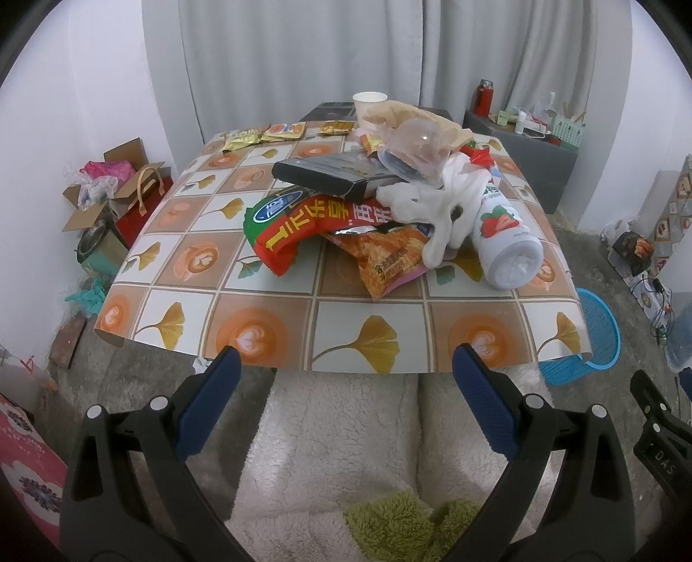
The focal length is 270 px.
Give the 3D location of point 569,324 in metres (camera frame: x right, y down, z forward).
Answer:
(0.233, 0.051, 0.205)

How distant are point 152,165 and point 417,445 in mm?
1335

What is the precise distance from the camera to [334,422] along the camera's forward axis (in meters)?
0.19

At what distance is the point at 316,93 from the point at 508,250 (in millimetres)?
1192

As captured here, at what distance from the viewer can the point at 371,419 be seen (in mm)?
194

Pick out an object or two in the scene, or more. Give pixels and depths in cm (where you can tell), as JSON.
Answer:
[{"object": "clear plastic cup", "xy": [411, 147]}, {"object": "desk", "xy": [268, 320], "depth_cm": 22.6}, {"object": "dark flat box", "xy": [333, 175], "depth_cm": 19.1}, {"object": "white paper cup", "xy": [369, 104]}, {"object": "red snack bag", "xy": [303, 229], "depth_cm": 21.6}, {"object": "orange snack bag", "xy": [389, 264], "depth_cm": 22.6}]

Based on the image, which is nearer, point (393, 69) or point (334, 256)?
point (334, 256)

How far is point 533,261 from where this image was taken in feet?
0.67

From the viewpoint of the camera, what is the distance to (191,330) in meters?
0.22

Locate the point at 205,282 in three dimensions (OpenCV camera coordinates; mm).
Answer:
(-154, 7, 257)

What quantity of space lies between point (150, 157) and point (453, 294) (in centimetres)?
138.4

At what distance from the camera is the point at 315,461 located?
165 millimetres

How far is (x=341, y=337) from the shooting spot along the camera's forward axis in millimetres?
215

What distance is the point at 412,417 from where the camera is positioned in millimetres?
221

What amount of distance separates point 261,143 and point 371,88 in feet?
2.64

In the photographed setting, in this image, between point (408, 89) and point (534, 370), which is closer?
point (534, 370)

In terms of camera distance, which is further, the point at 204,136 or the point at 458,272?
the point at 204,136

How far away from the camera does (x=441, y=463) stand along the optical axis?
0.649 feet
